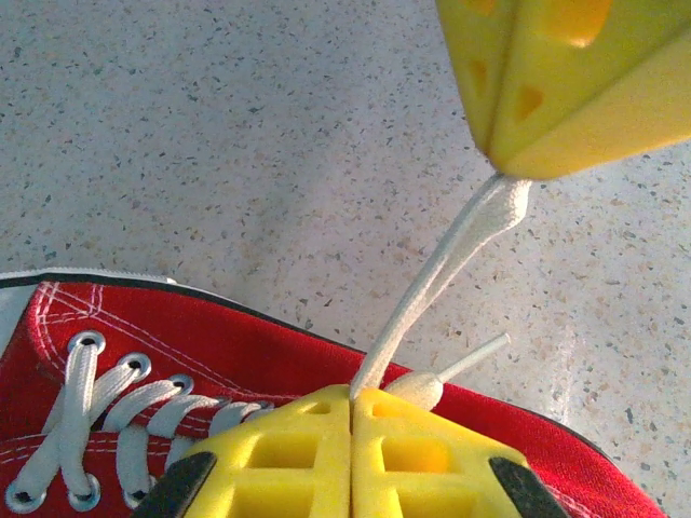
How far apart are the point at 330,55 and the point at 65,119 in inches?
5.35

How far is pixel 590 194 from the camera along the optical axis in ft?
0.65

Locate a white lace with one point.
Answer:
[442,269]

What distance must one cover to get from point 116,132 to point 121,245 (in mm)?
60

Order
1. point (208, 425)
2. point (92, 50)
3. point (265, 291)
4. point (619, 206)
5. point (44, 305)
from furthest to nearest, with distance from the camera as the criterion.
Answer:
point (92, 50) > point (619, 206) > point (265, 291) > point (44, 305) > point (208, 425)

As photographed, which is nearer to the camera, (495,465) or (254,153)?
(495,465)

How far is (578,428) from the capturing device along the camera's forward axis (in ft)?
0.53

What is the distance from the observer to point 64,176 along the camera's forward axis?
0.19 meters

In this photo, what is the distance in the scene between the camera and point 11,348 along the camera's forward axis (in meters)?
0.12

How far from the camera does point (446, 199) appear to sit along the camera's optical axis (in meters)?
0.19

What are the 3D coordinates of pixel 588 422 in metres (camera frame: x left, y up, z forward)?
(-0.094, -0.064, 0.161)

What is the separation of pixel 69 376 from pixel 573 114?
138 mm

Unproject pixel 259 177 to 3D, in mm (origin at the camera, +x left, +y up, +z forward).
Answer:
(40, 37, 194)

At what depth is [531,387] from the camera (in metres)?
0.17

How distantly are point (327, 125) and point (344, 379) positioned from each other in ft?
0.42

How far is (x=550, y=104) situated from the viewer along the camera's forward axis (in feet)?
0.19

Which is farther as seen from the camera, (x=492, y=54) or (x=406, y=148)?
(x=406, y=148)

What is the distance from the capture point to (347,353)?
0.14 meters
